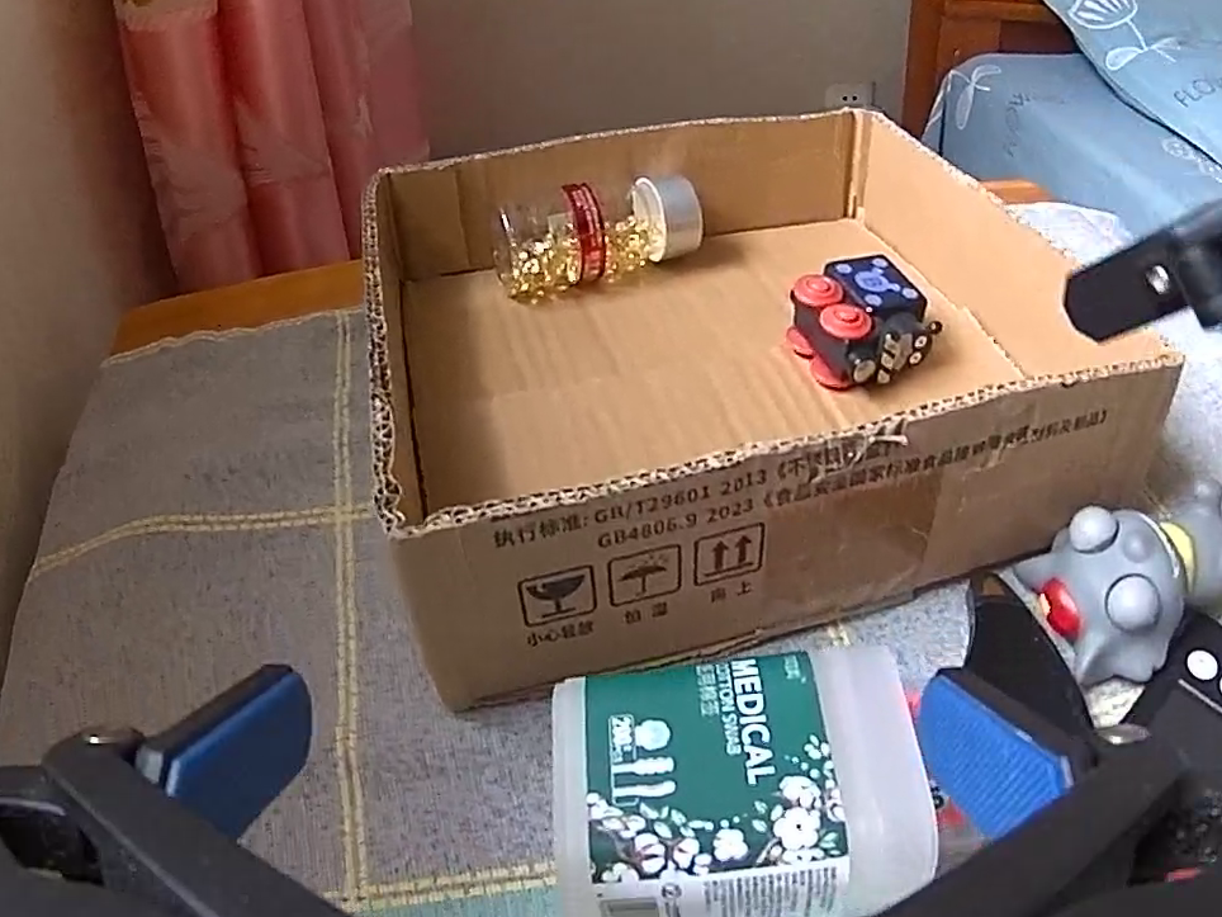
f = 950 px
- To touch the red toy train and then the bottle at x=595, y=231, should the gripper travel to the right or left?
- left
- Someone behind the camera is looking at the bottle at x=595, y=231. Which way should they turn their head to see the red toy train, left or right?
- right
